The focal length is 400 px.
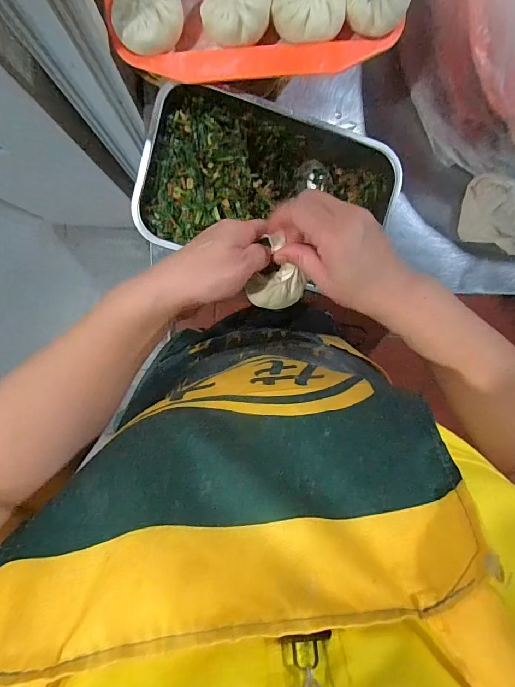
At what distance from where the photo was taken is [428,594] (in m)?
0.152

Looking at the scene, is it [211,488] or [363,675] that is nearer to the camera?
[363,675]

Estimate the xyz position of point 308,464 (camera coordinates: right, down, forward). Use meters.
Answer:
(0.028, 0.066, 0.212)

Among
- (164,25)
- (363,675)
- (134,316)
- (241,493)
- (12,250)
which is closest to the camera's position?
(363,675)

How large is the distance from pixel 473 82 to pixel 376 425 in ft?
1.503

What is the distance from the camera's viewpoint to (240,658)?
14.5 centimetres

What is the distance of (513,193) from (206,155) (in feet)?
1.366

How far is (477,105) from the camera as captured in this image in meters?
0.467

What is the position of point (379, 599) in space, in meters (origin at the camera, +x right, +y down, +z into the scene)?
(0.049, 0.103, 0.154)

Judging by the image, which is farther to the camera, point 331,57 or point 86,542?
point 331,57

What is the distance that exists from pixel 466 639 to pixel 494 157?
565mm

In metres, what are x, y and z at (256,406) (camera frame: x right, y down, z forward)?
(0.000, 0.039, 0.240)

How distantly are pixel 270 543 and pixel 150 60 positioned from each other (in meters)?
0.450

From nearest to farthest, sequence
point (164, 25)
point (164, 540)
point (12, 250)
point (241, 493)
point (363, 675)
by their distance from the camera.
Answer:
point (363, 675), point (164, 540), point (241, 493), point (164, 25), point (12, 250)

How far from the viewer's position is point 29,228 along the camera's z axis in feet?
4.215

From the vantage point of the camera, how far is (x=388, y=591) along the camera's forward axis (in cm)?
15.7

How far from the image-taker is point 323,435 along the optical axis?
22.5 centimetres

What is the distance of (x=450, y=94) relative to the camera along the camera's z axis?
0.485 meters

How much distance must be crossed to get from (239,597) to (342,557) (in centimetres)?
4.7

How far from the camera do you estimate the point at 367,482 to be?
201 mm

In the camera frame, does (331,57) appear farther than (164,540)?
Yes

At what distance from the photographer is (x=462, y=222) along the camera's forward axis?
573 mm

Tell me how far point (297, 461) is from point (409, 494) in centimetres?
5.9
